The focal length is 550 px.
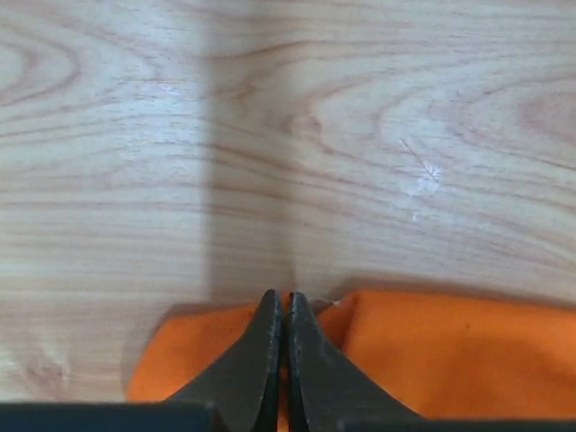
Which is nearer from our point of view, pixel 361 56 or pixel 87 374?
pixel 361 56

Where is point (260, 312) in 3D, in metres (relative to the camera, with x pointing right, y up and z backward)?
(-0.007, -0.023, -0.129)

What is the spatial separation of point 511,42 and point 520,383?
9.4 cm

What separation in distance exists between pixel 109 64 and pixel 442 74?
76 mm

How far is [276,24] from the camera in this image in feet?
0.40

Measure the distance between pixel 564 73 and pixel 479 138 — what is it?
0.02 meters

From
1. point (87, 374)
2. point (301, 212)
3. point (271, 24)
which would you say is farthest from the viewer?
point (87, 374)

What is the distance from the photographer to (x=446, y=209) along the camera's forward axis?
14.1 cm

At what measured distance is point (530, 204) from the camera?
0.14 m

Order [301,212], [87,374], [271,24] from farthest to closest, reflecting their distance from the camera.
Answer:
[87,374]
[301,212]
[271,24]

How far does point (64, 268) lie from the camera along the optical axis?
0.15 m

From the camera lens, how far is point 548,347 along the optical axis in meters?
0.15

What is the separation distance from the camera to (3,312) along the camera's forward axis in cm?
15.3

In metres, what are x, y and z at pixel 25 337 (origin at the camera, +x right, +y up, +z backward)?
(-0.077, -0.036, -0.157)

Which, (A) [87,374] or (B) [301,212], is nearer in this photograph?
(B) [301,212]

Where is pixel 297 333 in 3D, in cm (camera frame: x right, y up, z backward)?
(0.2, -2.4, -11.2)

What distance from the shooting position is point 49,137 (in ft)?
0.43

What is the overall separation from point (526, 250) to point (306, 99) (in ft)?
0.24

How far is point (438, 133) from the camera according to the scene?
132mm

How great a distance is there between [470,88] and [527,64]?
0.53 inches

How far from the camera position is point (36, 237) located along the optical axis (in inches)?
5.62

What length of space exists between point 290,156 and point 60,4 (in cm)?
6.1

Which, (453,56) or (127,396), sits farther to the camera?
(127,396)
